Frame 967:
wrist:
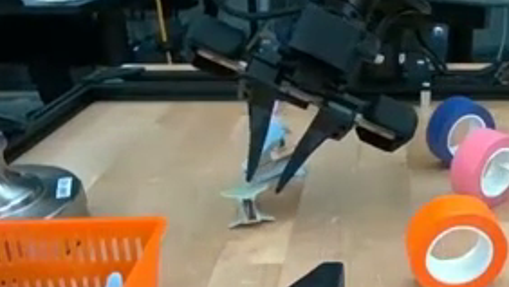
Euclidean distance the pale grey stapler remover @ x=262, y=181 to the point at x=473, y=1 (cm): 80.2
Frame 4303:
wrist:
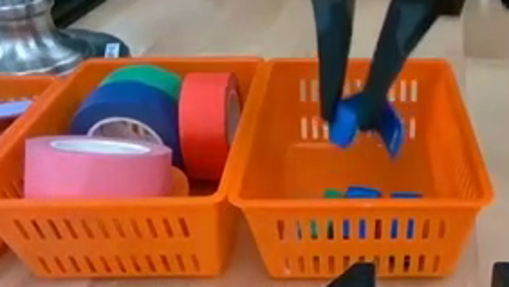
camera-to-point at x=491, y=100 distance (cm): 43.9
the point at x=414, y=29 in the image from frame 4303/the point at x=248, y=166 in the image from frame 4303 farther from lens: point at x=248, y=166 in the image from frame 4303
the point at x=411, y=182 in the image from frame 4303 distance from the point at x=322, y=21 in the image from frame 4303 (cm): 13.9
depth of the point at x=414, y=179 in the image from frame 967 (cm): 52.3
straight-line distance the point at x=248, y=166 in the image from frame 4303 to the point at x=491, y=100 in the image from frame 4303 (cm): 24.6
